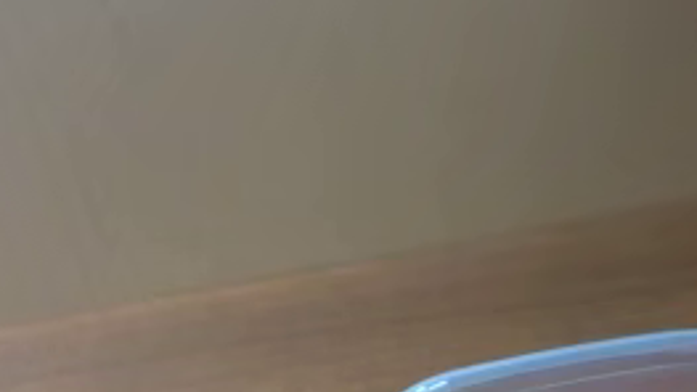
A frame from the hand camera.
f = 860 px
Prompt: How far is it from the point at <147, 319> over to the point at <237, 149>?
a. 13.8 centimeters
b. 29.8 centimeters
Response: a

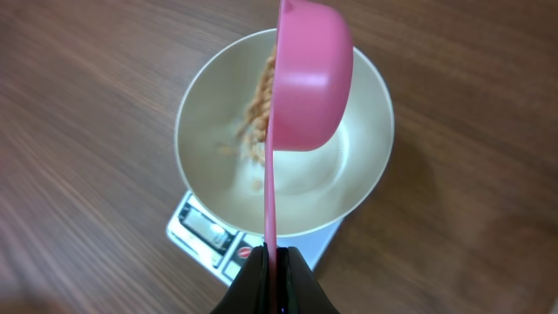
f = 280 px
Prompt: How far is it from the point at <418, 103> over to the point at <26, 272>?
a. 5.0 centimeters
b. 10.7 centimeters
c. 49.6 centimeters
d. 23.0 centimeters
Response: c

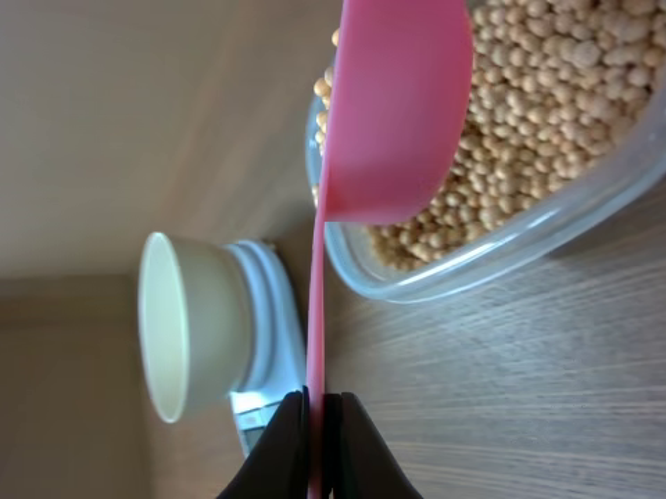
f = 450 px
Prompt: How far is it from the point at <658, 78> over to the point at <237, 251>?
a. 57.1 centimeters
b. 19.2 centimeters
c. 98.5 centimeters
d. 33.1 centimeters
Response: d

